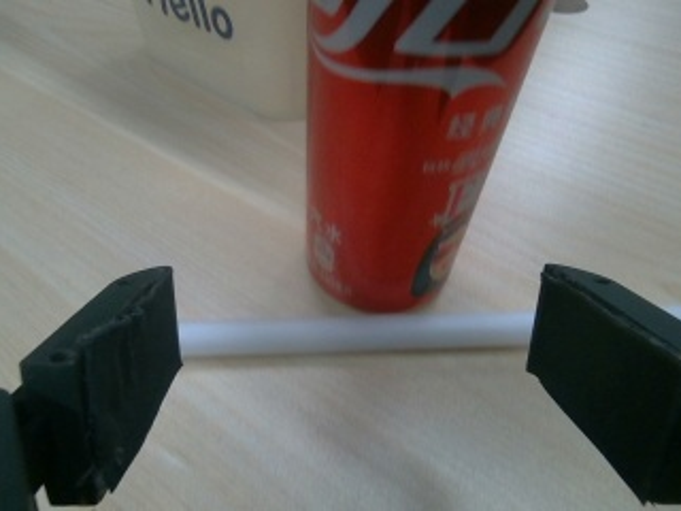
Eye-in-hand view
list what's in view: red can, white rod, cream container, black gripper fingers, wooden surface
Please identify which of the straw at [362, 333] and the surface at [94, 358] is nearest the camera. the surface at [94, 358]
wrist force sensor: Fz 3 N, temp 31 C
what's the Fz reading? Fz reads 3 N.
Not the pixel distance, the real one: how far is the surface at [94, 358] from the can at [409, 150]? 8.9 centimetres
what's the gap in depth from the surface at [258, 305] to the surface at [275, 88] 6.0 centimetres
Which is nearer to the camera, would you say: the surface at [445, 228] or the can at [409, 150]? the can at [409, 150]
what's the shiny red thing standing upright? It's a red drink can.
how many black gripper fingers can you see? There are two black gripper fingers.
